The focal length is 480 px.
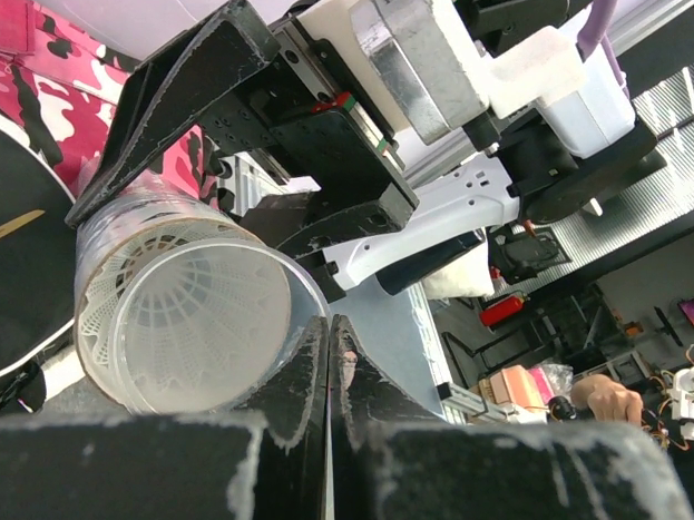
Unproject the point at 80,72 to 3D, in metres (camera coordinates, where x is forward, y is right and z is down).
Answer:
(0.517, -0.291, -0.204)

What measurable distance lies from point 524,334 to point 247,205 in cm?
355.3

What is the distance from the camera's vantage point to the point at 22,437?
3.2 cm

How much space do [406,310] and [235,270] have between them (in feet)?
2.722

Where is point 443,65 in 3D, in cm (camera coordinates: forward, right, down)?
(13.8, 2.8, -5.6)

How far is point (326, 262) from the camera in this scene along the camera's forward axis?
1.586 ft

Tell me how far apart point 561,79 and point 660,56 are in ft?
2.728

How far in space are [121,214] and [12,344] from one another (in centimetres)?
19.5

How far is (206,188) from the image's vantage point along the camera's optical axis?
0.604 meters

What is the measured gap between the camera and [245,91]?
0.212 meters

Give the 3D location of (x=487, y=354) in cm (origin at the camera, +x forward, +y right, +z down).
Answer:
(378.6, 109.5, 74.1)

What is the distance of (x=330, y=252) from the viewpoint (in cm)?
48.7

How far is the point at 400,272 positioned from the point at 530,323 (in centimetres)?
326.1

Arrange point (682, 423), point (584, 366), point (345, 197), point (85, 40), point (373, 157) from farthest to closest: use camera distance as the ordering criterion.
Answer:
point (584, 366) → point (682, 423) → point (85, 40) → point (345, 197) → point (373, 157)

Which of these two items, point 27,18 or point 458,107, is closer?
point 458,107

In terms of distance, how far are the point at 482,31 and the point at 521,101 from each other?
0.108 m

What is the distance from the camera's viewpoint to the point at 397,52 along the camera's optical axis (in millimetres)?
134

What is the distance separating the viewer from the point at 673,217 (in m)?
3.926

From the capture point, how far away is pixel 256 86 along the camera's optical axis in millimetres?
212

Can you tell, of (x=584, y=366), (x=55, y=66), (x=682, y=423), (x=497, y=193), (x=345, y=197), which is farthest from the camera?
(x=584, y=366)

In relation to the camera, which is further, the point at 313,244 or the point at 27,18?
the point at 27,18

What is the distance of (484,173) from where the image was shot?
1.528ft

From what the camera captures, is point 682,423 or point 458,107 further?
point 682,423
